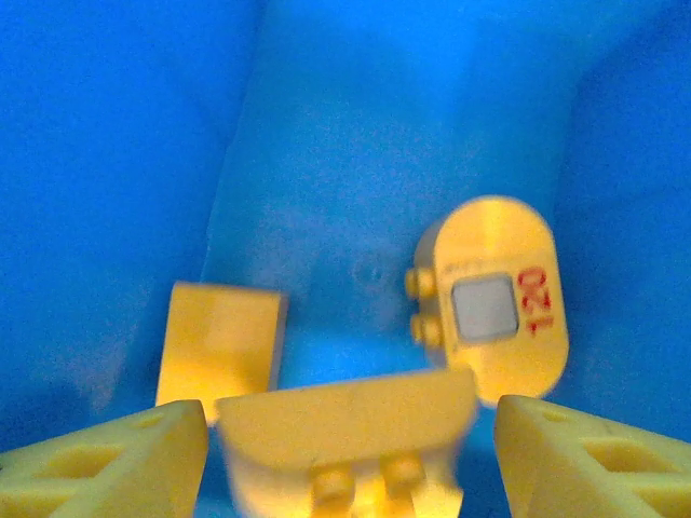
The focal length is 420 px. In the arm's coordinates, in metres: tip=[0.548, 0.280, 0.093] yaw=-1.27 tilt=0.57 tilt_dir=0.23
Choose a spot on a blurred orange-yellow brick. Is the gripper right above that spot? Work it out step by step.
Blurred orange-yellow brick: pixel (346, 426)
Where the gripper would land: (351, 419)
Offset right in the image ≈ -0.002 m
Offset up in the image ≈ 0.004 m
Image right, in the arm's axes = (cos(yaw), sin(yaw)) = (cos(-1.27), sin(-1.27)) = (0.296, -0.955)
Image up, in the arm's axes = (-sin(yaw), cos(yaw)) = (0.955, 0.296)
Move = offset right · image right + offset up · image up = -0.002 · (0.296, -0.955) + 0.004 · (0.955, 0.296) = (0.003, 0.003) m
Goal = tip + move = (0.548, 0.280) + (0.003, 0.003) = (0.551, 0.283) m
Distance to move = √(0.003² + 0.003²) = 0.004 m
Lined up (within 0.02 m)? 0.004 < 0.02, so yes
